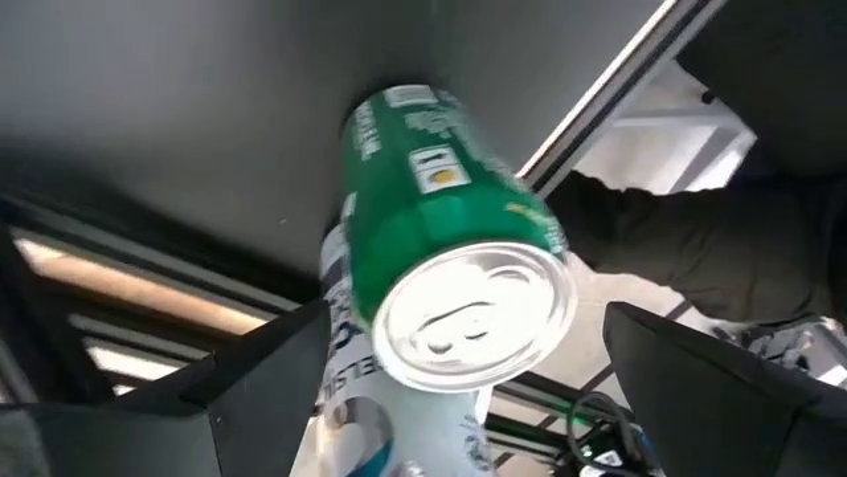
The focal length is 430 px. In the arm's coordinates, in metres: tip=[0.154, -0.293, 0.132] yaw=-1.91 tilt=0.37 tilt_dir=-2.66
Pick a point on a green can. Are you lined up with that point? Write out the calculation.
Green can: pixel (450, 266)
Going straight down, the gripper lands at: (462, 307)
Error right in the picture ≈ -0.003 m
Error up in the picture ≈ 0.014 m
Picture right, in the arm's axes = (cos(yaw), sin(yaw)) = (cos(-1.91), sin(-1.91)) = (-0.333, -0.943)
Picture up, in the arm's axes = (-sin(yaw), cos(yaw)) = (0.943, -0.333)
Move = error right · picture right + error up · picture up = -0.003 · (-0.333, -0.943) + 0.014 · (0.943, -0.333) = (0.014, -0.002) m
New position = tip + move = (0.154, -0.293) + (0.014, -0.002) = (0.168, -0.295) m
Distance to move = √(0.014² + (-0.002)²) = 0.014 m
Lined up (within 0.02 m)? 0.014 < 0.02, so yes
